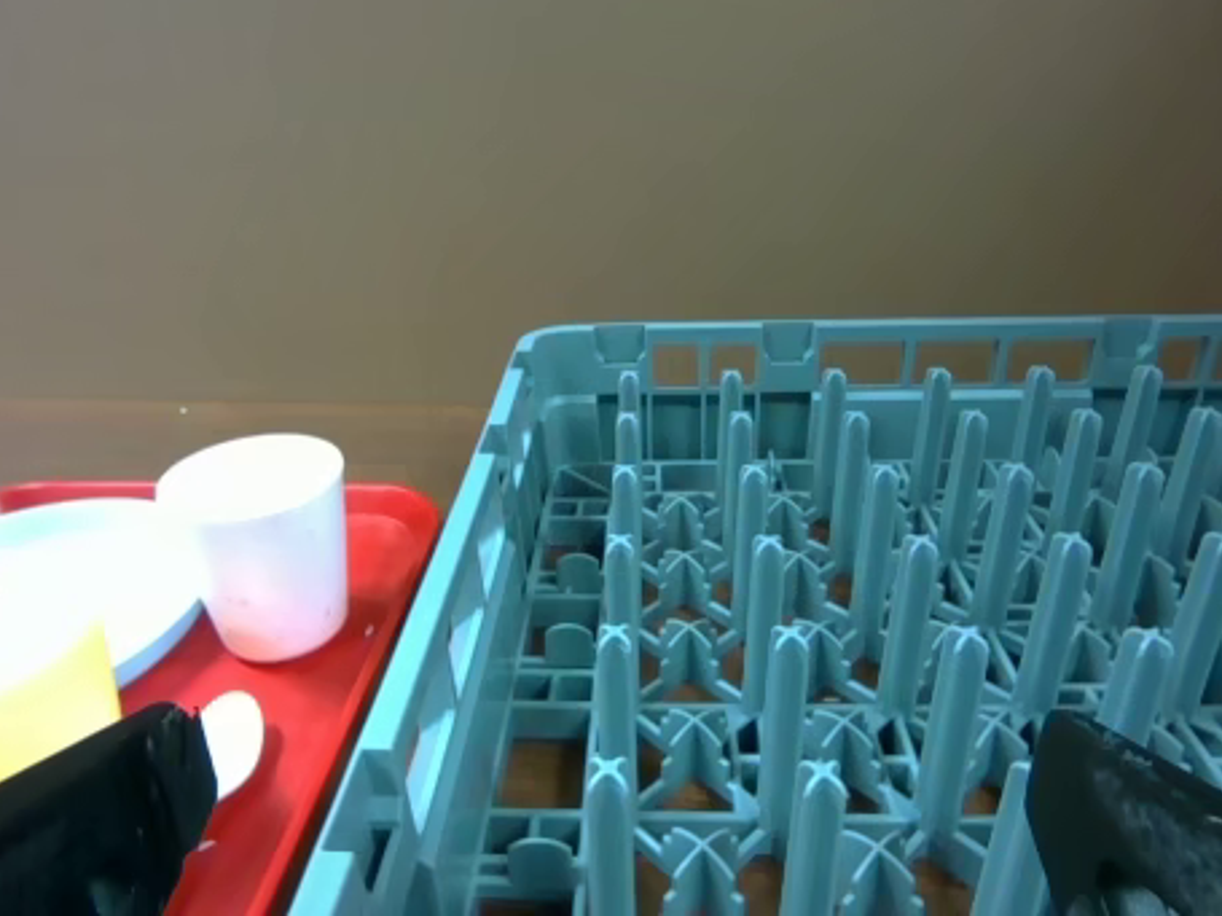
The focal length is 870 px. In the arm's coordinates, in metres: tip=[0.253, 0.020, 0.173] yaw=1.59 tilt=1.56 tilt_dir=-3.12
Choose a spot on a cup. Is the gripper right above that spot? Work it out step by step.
Cup: at (253, 490)
Spot straight below the gripper: below the picture
Gap right in the picture ≈ -0.158 m
Gap up in the picture ≈ 0.253 m
Picture right, in the arm's axes = (cos(yaw), sin(yaw)) = (cos(1.59), sin(1.59)) = (-0.019, 1.000)
Picture up, in the arm's axes = (-sin(yaw), cos(yaw)) = (-1.000, -0.019)
Move = gap right · picture right + gap up · picture up = -0.158 · (-0.019, 1.000) + 0.253 · (-1.000, -0.019) = (-0.250, -0.163) m
Goal = tip + move = (0.253, 0.020) + (-0.250, -0.163) = (0.003, -0.143) m
Length of the move = √((-0.250)² + (-0.163)²) = 0.298 m
Lined up (within 0.02 m)? 0.298 ≥ 0.02, so no
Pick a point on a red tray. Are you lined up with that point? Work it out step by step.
Red tray: at (312, 691)
Spot straight below the gripper: below the picture
Gap right in the picture ≈ -0.133 m
Gap up in the picture ≈ 0.213 m
Picture right, in the arm's axes = (cos(yaw), sin(yaw)) = (cos(1.59), sin(1.59)) = (-0.019, 1.000)
Picture up, in the arm's axes = (-sin(yaw), cos(yaw)) = (-1.000, -0.019)
Move = gap right · picture right + gap up · picture up = -0.133 · (-0.019, 1.000) + 0.213 · (-1.000, -0.019) = (-0.210, -0.137) m
Goal = tip + move = (0.253, 0.020) + (-0.210, -0.137) = (0.043, -0.117) m
Length of the move = √((-0.210)² + (-0.137)²) = 0.251 m
Lined up (within 0.02 m)? 0.251 ≥ 0.02, so no
